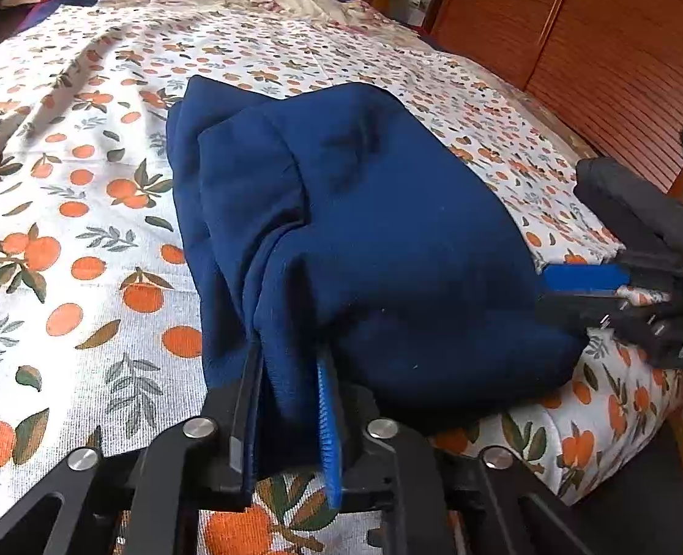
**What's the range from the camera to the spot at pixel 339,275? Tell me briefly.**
13.3 centimetres or so.

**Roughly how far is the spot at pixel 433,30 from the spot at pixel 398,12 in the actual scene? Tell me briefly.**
41.9 centimetres or so.

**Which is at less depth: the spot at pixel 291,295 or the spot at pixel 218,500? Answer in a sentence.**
It's the spot at pixel 218,500.

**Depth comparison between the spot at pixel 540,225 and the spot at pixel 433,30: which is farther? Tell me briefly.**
The spot at pixel 433,30, by depth.

